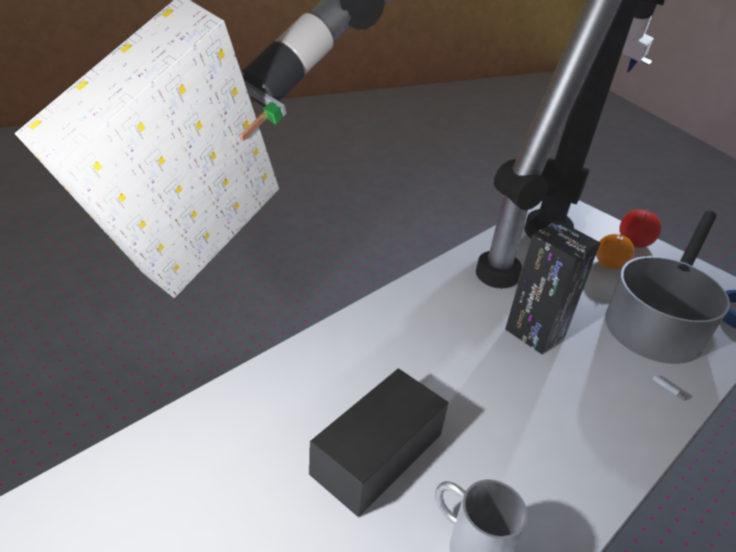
- camera to the pot located at (x=672, y=298) distance pls
Round it.
- ~111 centimetres
- Can you see whether the plug located at (x=670, y=387) or the box located at (x=376, y=441) is farther from the camera?
- The plug
- please estimate depth for the point at (x=541, y=506)
Round it.
- ~78 centimetres
- Depth of the point at (x=644, y=164) from the viewer? Round it.
- ~341 centimetres
- How far is the point at (x=729, y=260) from where the picture was taken? Round it.
- ~271 centimetres
